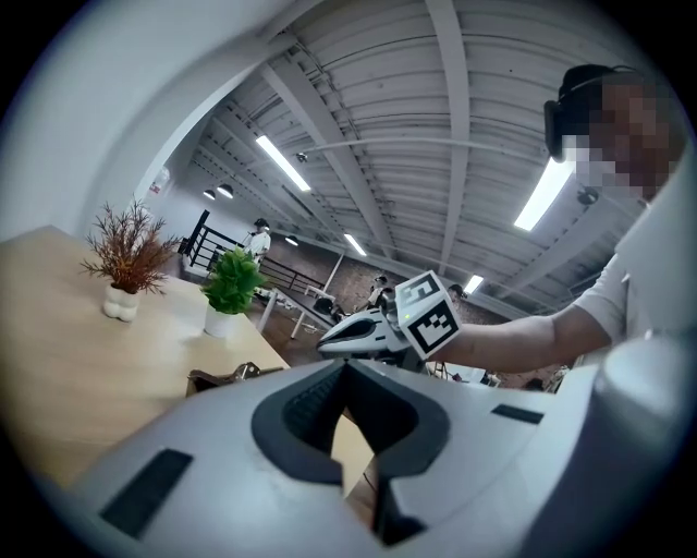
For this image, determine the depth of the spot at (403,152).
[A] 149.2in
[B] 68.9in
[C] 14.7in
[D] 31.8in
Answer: [B] 68.9in
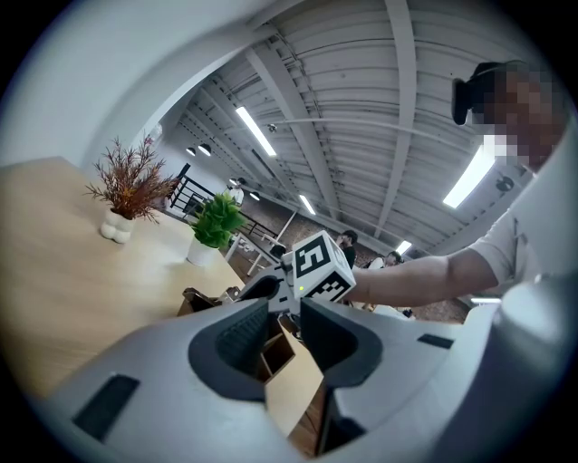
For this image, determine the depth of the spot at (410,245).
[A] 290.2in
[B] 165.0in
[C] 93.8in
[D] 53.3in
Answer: [C] 93.8in
